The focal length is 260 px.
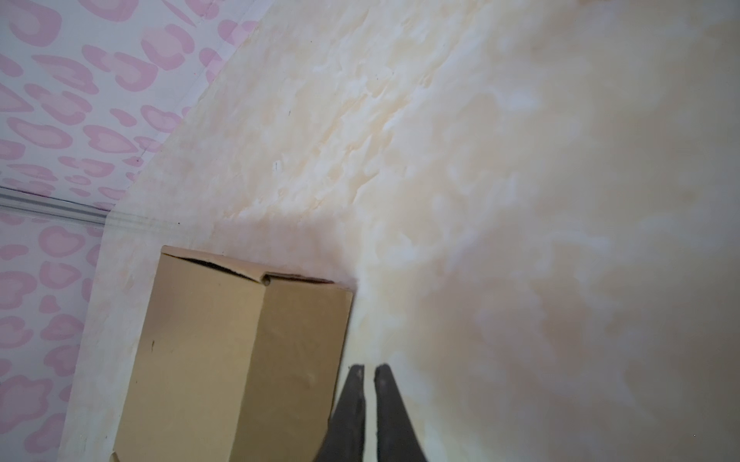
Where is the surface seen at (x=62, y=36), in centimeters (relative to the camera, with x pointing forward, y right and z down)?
(33.3, -39.3, -23.6)

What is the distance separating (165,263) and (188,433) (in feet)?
0.394

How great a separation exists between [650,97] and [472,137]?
0.063 meters

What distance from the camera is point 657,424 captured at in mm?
80

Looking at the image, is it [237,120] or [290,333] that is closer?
[290,333]

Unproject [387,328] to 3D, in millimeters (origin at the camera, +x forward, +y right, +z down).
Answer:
(138, 11, 48)

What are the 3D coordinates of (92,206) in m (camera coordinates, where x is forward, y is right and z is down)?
(0.644, -0.687, -0.060)

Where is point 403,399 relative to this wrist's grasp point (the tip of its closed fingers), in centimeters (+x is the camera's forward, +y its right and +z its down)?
(3.2, 1.8, 2.6)

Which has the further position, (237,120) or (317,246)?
(237,120)

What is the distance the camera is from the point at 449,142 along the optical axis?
13.9cm

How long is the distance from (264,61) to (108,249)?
54.3 cm

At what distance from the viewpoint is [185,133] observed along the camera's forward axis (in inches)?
15.70

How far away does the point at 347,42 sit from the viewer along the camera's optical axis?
0.683 ft

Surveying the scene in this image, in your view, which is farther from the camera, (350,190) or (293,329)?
(350,190)

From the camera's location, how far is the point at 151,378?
17.9 cm

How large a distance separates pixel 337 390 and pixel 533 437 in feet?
0.316

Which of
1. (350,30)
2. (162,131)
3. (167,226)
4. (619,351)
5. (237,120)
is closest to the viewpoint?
(619,351)

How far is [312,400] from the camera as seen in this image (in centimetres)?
13.8

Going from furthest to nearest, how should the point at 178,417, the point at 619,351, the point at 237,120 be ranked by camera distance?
the point at 237,120, the point at 178,417, the point at 619,351

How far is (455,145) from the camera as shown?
5.37 inches

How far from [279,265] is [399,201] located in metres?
0.110

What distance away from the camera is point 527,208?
11.1 centimetres

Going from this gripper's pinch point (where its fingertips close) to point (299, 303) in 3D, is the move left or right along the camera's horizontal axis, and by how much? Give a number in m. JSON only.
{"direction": "left", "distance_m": 0.034}

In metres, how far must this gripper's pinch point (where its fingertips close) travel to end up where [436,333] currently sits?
0.045

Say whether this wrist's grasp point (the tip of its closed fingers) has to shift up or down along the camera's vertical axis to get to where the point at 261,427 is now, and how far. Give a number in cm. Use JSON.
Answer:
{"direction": "down", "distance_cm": 3.5}

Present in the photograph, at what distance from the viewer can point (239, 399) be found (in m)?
0.117

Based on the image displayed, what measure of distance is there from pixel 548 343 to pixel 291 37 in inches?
12.39
